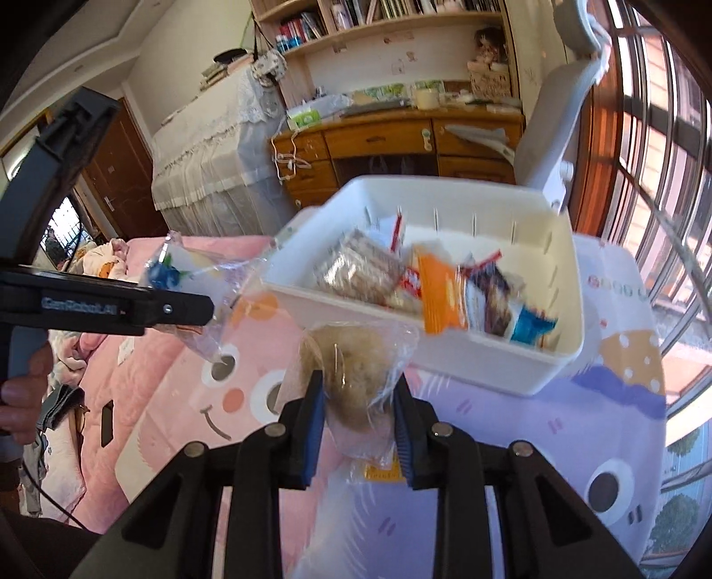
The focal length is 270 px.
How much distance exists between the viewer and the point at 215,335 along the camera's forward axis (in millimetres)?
156

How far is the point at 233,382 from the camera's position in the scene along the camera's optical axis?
0.31m

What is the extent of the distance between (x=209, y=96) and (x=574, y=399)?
2075mm

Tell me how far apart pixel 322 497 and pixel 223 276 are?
0.20m

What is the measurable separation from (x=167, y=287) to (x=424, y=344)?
194 millimetres

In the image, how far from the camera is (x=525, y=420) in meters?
0.20

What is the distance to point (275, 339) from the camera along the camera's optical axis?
1.116 ft

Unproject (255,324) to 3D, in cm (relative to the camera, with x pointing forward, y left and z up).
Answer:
(36.9, 14.5, -2.5)

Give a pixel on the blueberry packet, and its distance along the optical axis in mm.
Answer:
[178, 272], 142 mm

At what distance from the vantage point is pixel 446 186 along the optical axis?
34.0cm

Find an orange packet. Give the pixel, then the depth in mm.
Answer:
[441,294], 176 mm

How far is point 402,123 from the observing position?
0.87 metres

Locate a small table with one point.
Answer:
[601,423]

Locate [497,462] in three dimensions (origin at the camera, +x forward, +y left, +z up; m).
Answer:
(0.064, -0.042, -0.046)

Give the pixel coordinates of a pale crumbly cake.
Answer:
(352, 374)

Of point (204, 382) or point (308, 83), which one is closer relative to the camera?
point (204, 382)

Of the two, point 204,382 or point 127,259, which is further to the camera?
point 127,259

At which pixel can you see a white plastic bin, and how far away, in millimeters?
(445, 192), 348 millimeters

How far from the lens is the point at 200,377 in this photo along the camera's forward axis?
0.33 m

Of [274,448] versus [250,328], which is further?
[250,328]

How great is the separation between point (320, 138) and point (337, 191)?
0.30 meters

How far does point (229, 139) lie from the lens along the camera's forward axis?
3.913 feet
